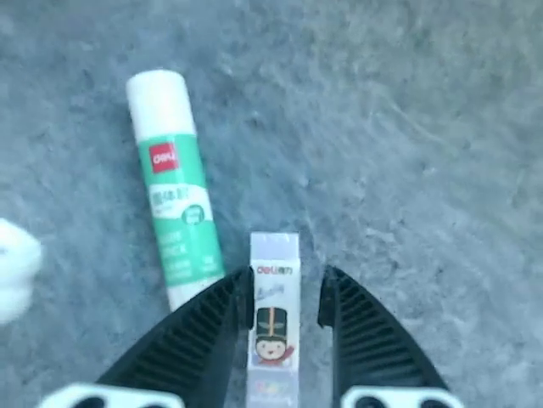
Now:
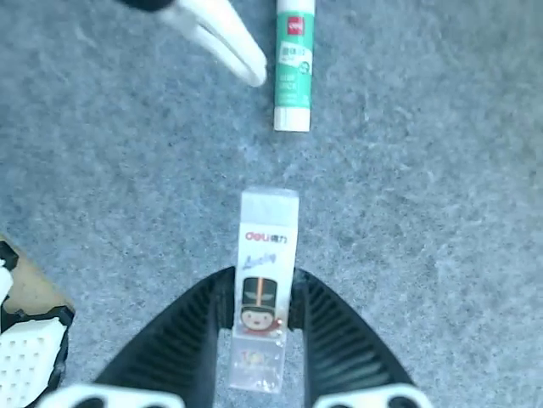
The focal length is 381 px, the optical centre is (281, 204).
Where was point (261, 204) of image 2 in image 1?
moved
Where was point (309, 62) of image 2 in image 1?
[202, 203]
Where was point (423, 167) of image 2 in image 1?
[445, 314]
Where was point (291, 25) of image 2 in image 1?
[156, 159]
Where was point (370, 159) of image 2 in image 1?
hidden
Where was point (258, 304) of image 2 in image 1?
moved
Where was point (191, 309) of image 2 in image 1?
on the gripper
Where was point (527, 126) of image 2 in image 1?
out of view
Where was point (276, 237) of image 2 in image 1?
moved
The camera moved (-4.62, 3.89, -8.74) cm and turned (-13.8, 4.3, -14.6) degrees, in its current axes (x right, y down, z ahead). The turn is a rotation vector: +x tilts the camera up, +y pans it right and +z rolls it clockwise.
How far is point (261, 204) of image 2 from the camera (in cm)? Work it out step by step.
In image 1: it moved, so can't triangulate
Depth by eye ≈ 11.4 cm
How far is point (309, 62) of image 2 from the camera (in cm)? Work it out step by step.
In image 1: (202, 203)
Lens distortion: small
With the camera's turn undone = (202, 203) rotated by (13.8, -4.3, 14.6) degrees = (183, 84)
Parallax in x = 183 - 309 = -126 px
Pixels from centre = 183 - 281 = -98 px
Depth = (focal length * move right - pixels from centre * move ahead) / parallax = (381 * (-4.62) - (-98) * (-8.74)) / (-126) = (-1760.22 - 856.52) / (-126) = -2616.74 / (-126) = 20.8 cm
